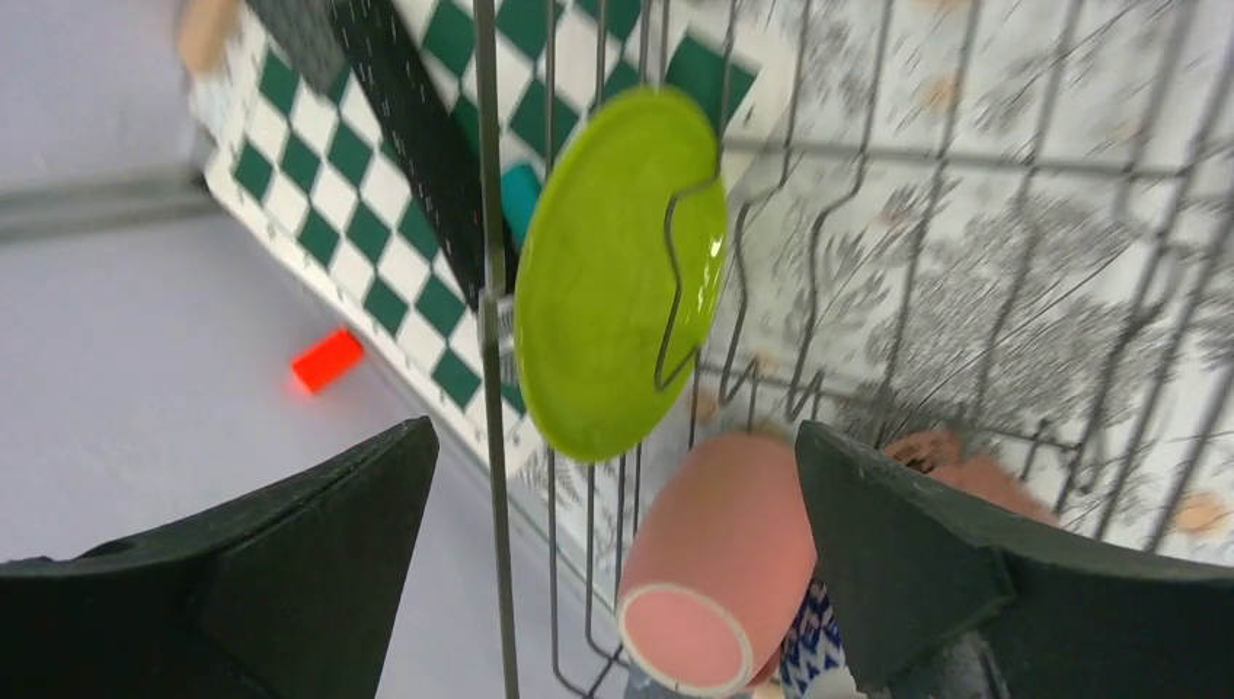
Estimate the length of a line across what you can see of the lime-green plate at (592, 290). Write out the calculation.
Physical span ≈ 13.9 cm
Edges: (588, 460), (650, 89)
Apparent span = √((650 − 588)² + (460 − 89)²) = 376 px
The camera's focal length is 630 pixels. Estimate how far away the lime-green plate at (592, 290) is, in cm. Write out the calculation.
Depth = focal length × physical span / apparent span = 630 × 13.9 / 376 = 23.3 cm
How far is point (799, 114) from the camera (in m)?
0.279
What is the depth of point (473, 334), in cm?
41.5
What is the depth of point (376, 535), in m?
0.114
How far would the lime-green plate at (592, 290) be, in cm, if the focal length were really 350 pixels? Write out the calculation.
Depth = focal length × physical span / apparent span = 350 × 13.9 / 376 = 12.9 cm
